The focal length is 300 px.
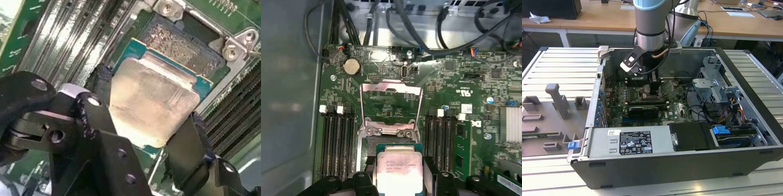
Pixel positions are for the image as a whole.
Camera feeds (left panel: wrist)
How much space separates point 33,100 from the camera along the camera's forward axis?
0.317 feet

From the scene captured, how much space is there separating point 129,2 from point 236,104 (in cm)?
9.4

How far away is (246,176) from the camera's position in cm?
21.3

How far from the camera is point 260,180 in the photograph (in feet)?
0.654

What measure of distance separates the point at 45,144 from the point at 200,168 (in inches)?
2.46

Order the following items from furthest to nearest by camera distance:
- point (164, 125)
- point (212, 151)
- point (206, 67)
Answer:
point (206, 67) > point (164, 125) > point (212, 151)

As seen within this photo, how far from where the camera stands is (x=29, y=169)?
23.0 cm

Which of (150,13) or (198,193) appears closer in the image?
(198,193)

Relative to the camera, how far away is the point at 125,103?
0.473 feet

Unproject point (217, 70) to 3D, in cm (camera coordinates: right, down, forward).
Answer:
(5.2, -1.6, 18.2)

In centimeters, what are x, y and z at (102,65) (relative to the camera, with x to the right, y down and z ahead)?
(-1.3, -1.5, 14.3)

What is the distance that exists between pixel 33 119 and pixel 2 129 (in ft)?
0.044

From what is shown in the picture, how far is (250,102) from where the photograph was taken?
7.62 inches

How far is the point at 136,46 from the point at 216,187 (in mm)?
68

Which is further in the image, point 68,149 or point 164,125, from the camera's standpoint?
point 164,125

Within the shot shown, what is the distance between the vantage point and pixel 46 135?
101 mm

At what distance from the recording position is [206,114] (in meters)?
0.201
